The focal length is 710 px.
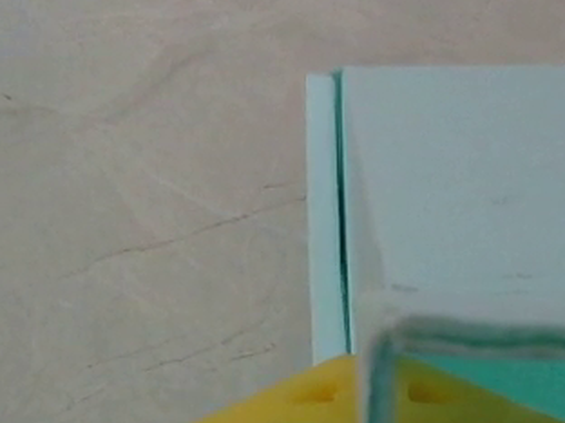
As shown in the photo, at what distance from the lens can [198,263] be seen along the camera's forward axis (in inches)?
7.25

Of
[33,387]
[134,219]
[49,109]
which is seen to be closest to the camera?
[33,387]

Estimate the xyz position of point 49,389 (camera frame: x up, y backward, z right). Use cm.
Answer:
(-3.9, -16.9, -5.1)

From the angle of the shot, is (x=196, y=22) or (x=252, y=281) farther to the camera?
(x=196, y=22)

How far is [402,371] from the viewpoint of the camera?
3.38 inches

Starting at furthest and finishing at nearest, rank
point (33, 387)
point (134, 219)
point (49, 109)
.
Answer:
point (49, 109), point (134, 219), point (33, 387)

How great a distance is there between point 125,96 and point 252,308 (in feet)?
0.26

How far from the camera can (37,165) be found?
0.662ft

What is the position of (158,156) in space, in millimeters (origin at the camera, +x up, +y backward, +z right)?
(16, -202, -34)

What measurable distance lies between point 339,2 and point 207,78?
2.15 inches

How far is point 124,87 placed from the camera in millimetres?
217

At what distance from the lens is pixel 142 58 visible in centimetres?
22.3

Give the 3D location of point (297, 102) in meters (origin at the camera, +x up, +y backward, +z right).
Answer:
(0.033, -0.212, 0.005)

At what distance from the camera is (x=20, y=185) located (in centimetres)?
19.9

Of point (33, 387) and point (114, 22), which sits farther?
point (114, 22)

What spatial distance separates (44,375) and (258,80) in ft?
0.33

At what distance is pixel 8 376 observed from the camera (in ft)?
0.56

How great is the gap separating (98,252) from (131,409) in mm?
42

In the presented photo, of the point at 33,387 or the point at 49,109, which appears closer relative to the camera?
the point at 33,387

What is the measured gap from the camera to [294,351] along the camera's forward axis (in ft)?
0.56

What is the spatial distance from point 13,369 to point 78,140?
0.215 feet

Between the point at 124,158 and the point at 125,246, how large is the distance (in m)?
0.03

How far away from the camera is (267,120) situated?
0.21 m
